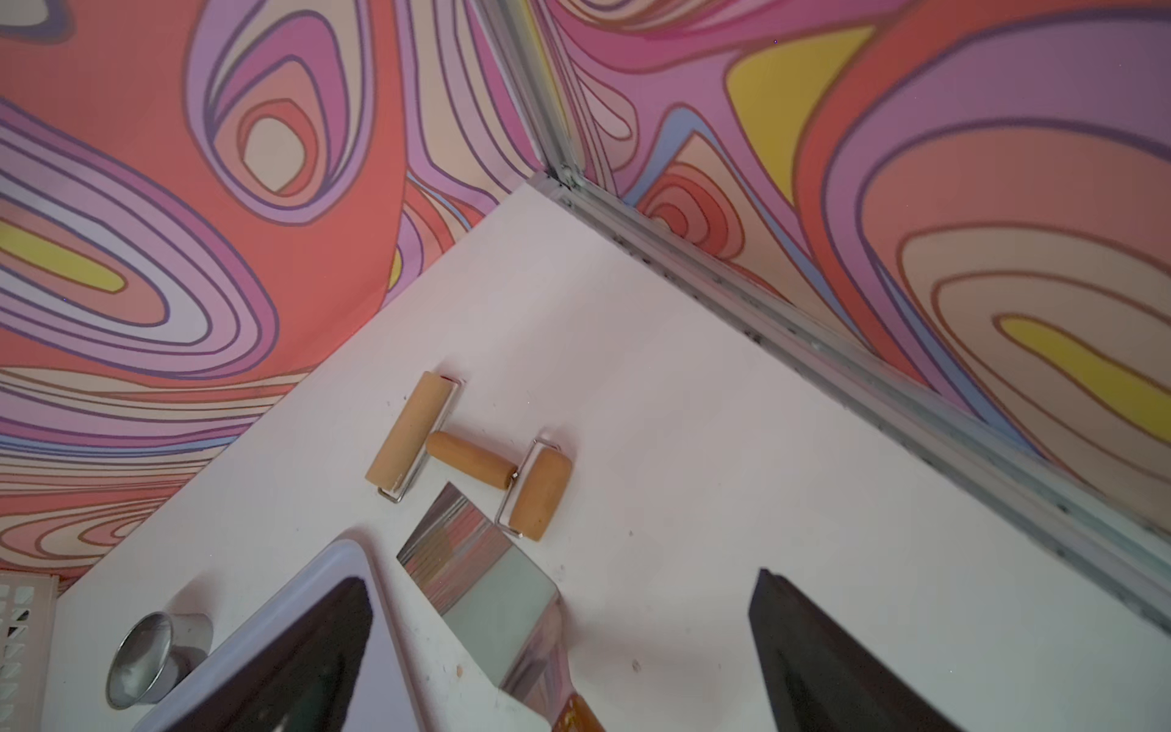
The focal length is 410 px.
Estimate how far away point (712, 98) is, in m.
0.273
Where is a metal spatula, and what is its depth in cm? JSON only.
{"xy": [488, 571], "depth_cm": 31.8}
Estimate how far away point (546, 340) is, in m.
0.409
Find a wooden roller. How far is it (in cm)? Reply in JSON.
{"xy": [469, 466], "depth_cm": 34.5}
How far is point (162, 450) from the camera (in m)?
0.501
